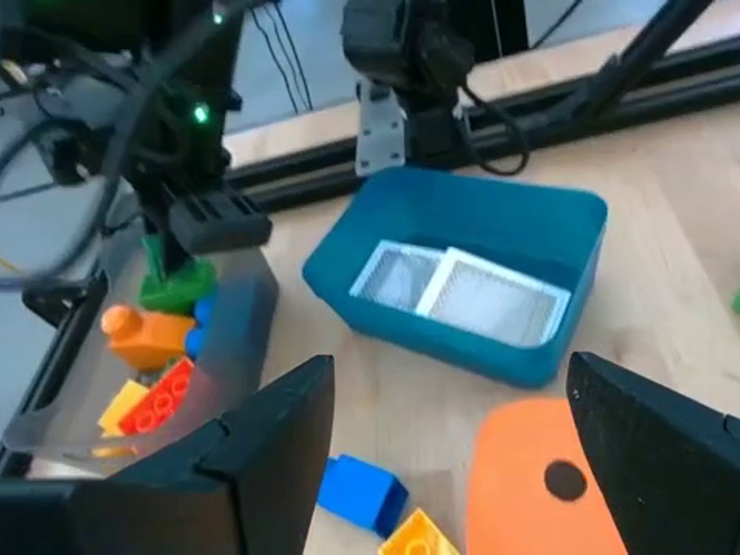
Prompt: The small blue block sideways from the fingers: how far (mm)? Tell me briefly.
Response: Around 34mm to the left.

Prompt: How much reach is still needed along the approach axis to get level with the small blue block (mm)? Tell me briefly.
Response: 128mm or so.

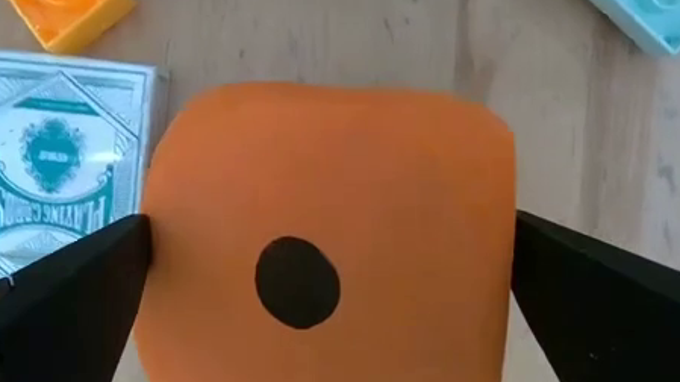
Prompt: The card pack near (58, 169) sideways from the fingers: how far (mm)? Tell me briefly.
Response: Around 84mm to the left.

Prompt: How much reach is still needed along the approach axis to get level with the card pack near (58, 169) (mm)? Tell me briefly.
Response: 56mm or so.

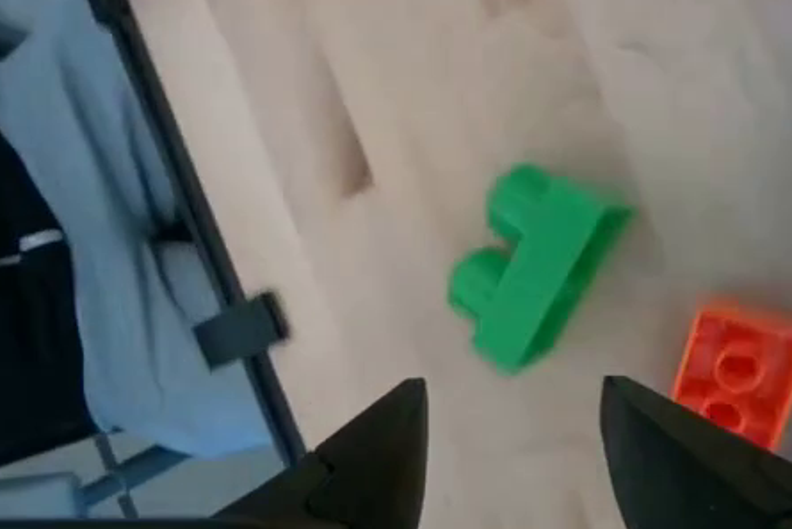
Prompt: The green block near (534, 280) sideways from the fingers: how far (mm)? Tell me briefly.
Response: Around 13mm to the right.

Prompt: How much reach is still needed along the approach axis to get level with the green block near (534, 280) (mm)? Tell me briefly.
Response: 72mm or so.

